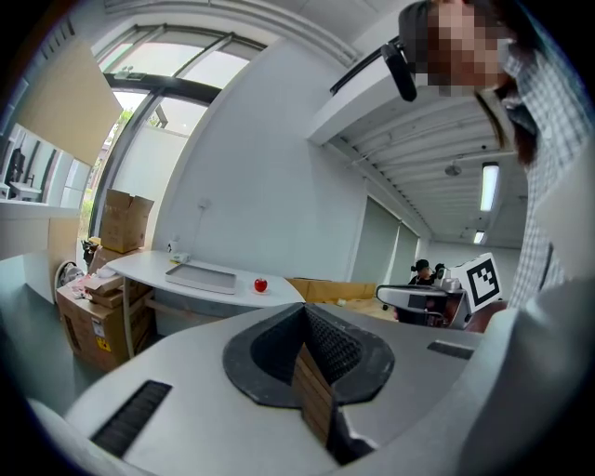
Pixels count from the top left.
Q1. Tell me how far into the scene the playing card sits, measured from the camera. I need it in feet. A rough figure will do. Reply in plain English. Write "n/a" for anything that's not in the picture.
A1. n/a

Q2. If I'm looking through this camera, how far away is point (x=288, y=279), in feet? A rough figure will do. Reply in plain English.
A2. Depth: 5 ft.

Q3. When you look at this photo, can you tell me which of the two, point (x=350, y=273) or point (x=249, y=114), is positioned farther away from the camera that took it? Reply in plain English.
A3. Point (x=350, y=273) lies farther out.

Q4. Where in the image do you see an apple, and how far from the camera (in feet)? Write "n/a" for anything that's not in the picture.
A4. (x=259, y=284), 3 ft

